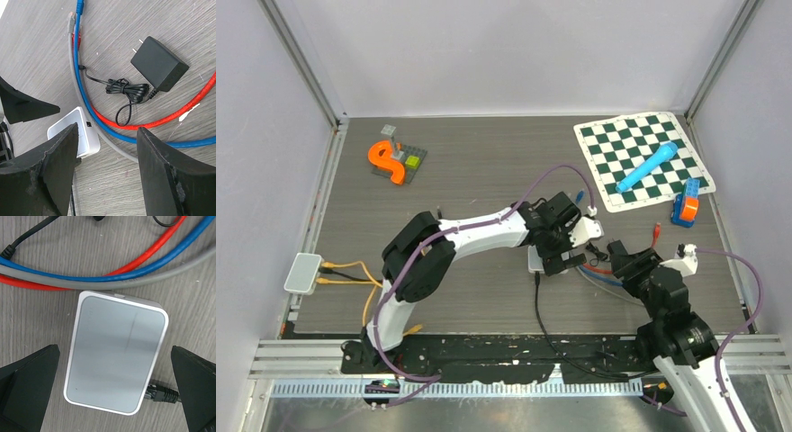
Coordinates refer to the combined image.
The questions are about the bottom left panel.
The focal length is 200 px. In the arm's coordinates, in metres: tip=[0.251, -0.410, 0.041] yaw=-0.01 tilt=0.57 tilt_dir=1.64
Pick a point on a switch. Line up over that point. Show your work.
Switch: pixel (116, 351)
Going straight down, the gripper lands at: (113, 346)
Error right in the picture ≈ 0.001 m
Error up in the picture ≈ -0.004 m
Picture right, in the arm's axes = (cos(yaw), sin(yaw)) = (cos(-0.01), sin(-0.01)) = (1.000, -0.010)
Picture up, in the arm's axes = (-sin(yaw), cos(yaw)) = (0.010, 1.000)
Move = error right × picture right + error up × picture up = 0.001 × (1.000, -0.010) + (-0.004) × (0.010, 1.000) = (0.001, -0.004) m
New position = tip + move = (0.251, -0.410) + (0.001, -0.004) = (0.252, -0.414) m
Distance to move = √(0.001² + (-0.004)²) = 0.004 m
Already lined up (within 0.02 m)? 0.004 < 0.02, so yes
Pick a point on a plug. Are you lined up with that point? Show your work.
Plug: pixel (159, 392)
Going straight down, the gripper lands at: (113, 346)
Error right in the picture ≈ 0.039 m
Error up in the picture ≈ -0.050 m
Picture right, in the arm's axes = (cos(yaw), sin(yaw)) = (cos(-0.01), sin(-0.01)) = (1.000, -0.010)
Picture up, in the arm's axes = (-sin(yaw), cos(yaw)) = (0.010, 1.000)
Move = error right × picture right + error up × picture up = 0.039 × (1.000, -0.010) + (-0.050) × (0.010, 1.000) = (0.038, -0.050) m
New position = tip + move = (0.251, -0.410) + (0.038, -0.050) = (0.289, -0.460) m
Distance to move = √(0.038² + (-0.050)²) = 0.063 m
Lined up (within 0.02 m)? 0.063 ≥ 0.02, so no
